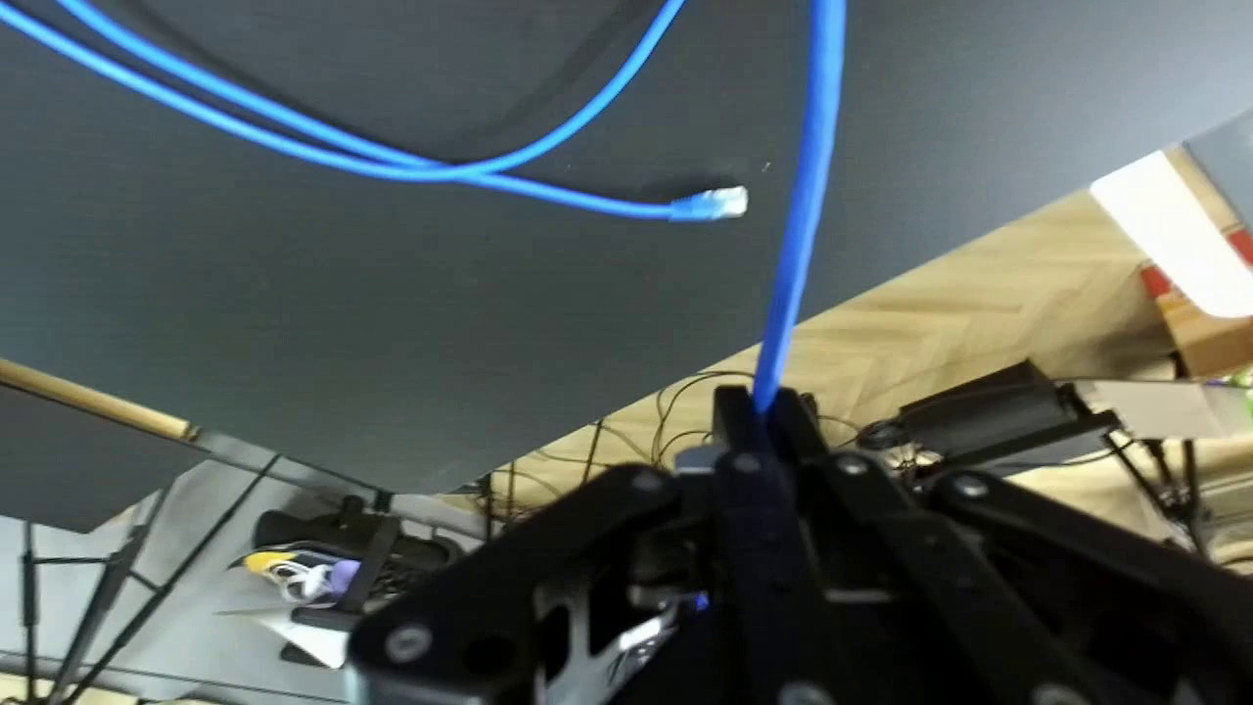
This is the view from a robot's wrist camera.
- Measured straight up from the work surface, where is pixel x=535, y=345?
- It's 0.0 centimeters up.
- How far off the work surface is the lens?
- The camera is at 29.8 centimeters.
